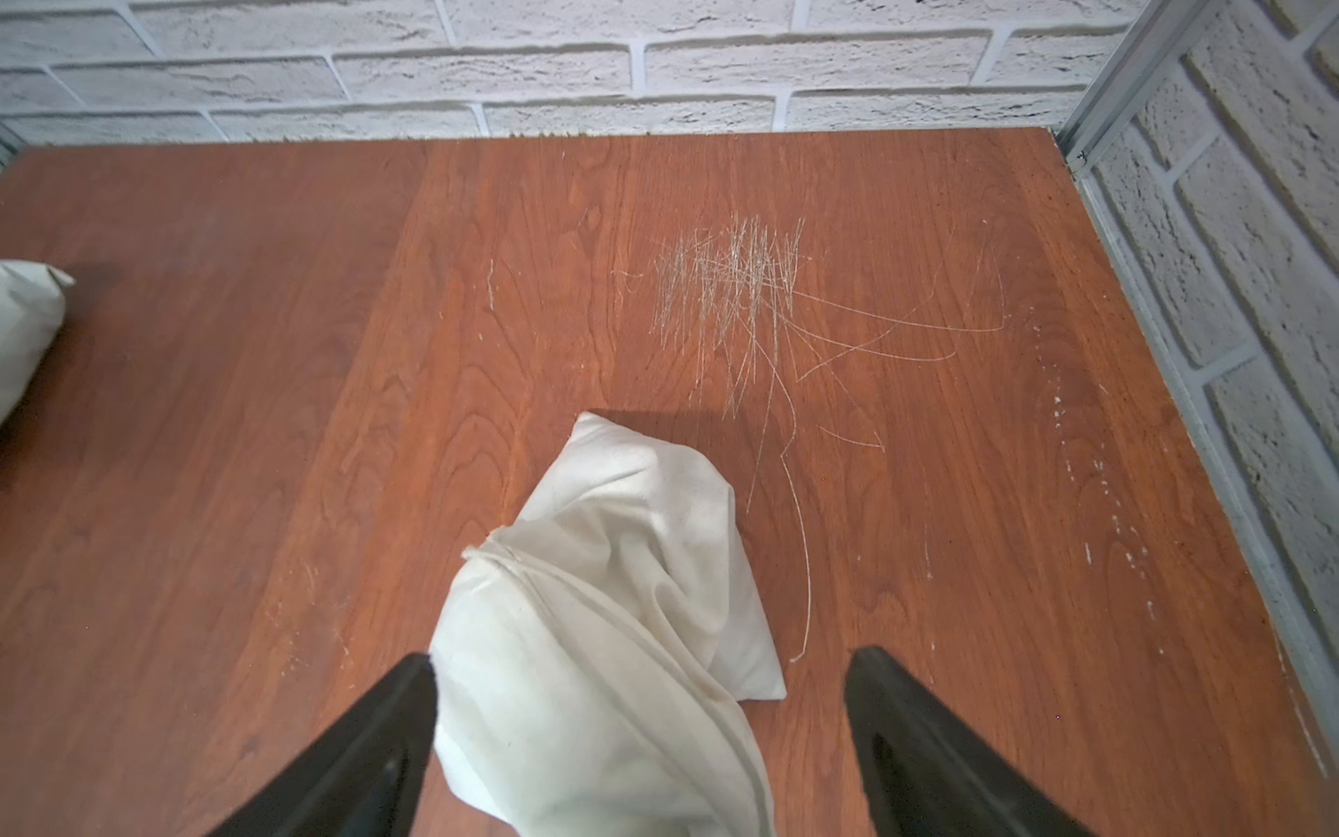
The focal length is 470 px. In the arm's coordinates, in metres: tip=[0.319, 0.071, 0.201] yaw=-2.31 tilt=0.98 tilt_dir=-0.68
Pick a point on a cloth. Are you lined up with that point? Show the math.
Cloth: pixel (602, 640)
Going straight down, the gripper lands at: (671, 688)
Offset right in the picture ≈ -0.027 m
Offset up in the picture ≈ 0.016 m
Picture right, in the arm's axes = (cos(yaw), sin(yaw)) = (cos(-2.31), sin(-2.31)) = (-0.674, -0.739)
Picture up, in the arm's axes = (-sin(yaw), cos(yaw)) = (0.739, -0.674)
Move = offset right × picture right + offset up × picture up = -0.027 × (-0.674, -0.739) + 0.016 × (0.739, -0.674) = (0.030, 0.009) m
New position = tip + move = (0.319, 0.071) + (0.030, 0.009) = (0.349, 0.080) m
Length of the move = √(0.030² + 0.009²) = 0.031 m
Lined up (within 0.02 m)? 0.031 ≥ 0.02, so no
